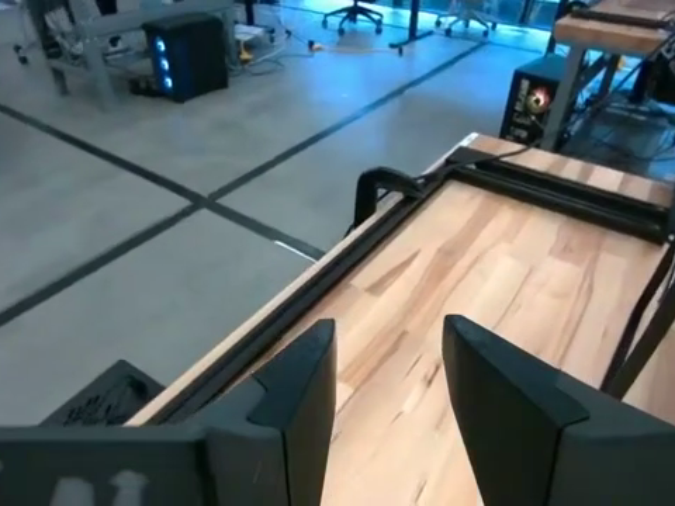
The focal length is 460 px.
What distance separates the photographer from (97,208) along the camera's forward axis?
2.15m

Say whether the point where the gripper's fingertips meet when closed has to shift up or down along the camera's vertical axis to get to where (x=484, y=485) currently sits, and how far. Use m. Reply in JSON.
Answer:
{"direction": "down", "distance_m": 0.023}

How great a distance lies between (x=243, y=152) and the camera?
8.595ft

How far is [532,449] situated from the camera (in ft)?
0.21

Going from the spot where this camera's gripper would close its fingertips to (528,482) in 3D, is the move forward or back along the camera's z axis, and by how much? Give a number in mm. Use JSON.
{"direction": "back", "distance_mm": 43}

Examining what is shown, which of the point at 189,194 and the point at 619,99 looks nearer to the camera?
the point at 189,194

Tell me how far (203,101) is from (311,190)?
1.42 metres

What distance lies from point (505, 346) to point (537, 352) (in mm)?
410

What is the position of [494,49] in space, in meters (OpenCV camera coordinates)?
(1.534, -1.984, 4.419)

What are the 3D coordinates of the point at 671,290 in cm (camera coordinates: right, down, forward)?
(20.0, 2.2, 26.7)

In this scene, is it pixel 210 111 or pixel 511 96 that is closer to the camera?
pixel 511 96

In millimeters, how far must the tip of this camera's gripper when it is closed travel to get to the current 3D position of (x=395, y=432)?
305

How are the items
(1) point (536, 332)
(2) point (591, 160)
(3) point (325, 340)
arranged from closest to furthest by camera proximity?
1. (3) point (325, 340)
2. (1) point (536, 332)
3. (2) point (591, 160)

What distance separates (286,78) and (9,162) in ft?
6.55

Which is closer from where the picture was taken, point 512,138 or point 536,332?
point 536,332

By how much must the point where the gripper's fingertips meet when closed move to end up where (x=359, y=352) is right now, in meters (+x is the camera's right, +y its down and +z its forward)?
(0.009, 0.078, 0.339)

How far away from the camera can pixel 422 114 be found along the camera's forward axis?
3084 mm

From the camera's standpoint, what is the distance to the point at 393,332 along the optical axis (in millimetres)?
469

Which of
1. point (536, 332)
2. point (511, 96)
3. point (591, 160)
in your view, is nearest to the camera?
point (536, 332)

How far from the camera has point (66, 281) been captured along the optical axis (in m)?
1.75

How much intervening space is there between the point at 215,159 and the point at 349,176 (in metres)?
0.76

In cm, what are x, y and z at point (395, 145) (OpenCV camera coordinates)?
(34.8, -63.8, 270.9)

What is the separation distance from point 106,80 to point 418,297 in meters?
3.13

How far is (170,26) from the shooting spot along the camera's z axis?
289.7 centimetres

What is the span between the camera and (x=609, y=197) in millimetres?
646

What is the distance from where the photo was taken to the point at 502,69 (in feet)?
12.80

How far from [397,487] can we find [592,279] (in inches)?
14.06
